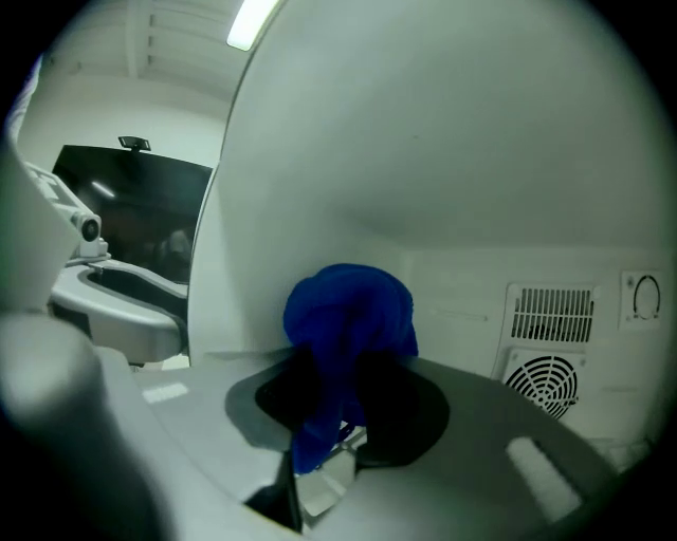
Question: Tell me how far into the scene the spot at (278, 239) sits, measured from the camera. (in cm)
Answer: 9.3 centimeters

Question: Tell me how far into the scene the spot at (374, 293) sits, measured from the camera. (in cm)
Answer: 8.6 centimeters

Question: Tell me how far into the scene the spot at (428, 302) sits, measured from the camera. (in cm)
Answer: 16.5 centimeters

